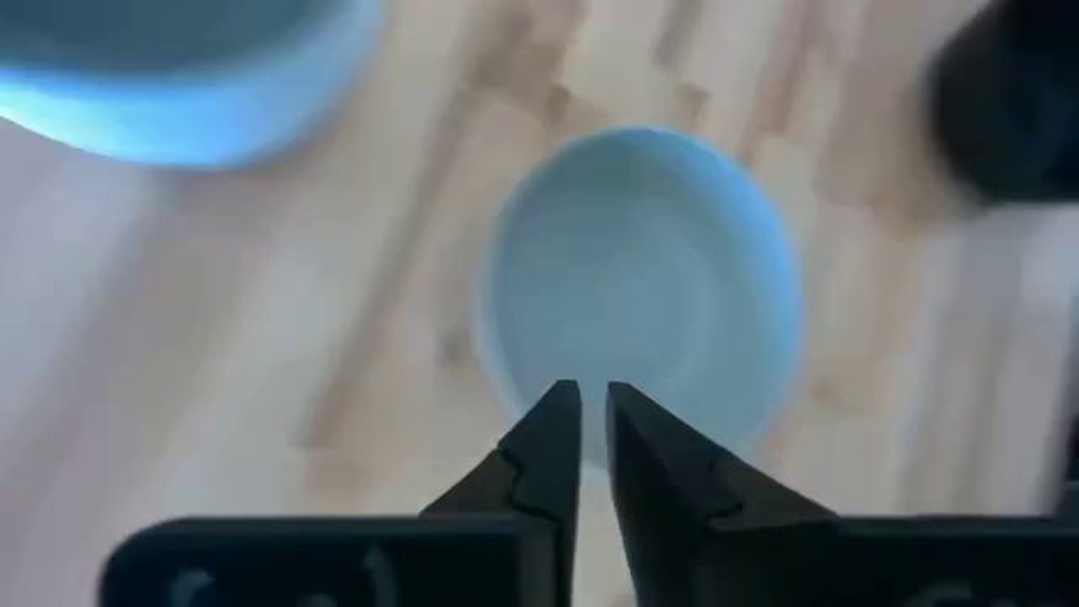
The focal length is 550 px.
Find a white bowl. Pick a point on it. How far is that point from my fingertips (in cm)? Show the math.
Where the fingertips would meet: pixel (594, 404), depth ≈ 11.0 cm
White bowl: pixel (638, 289), depth ≈ 30.5 cm
Forward = object depth - fingertip depth = 30.5 - 11.0 = 19.5 cm
Right of the fingertips ≈ 4.2 cm
Down from the fingertips ≈ -3.0 cm
Total distance = sqrt(forward^2 + right^2 + down^2) = sqrt(19.5^2 + 4.2^2 + (-3.0)^2) = 20.2 cm
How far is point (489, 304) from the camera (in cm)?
27.8
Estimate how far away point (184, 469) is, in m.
0.235
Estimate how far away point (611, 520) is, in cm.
29.3
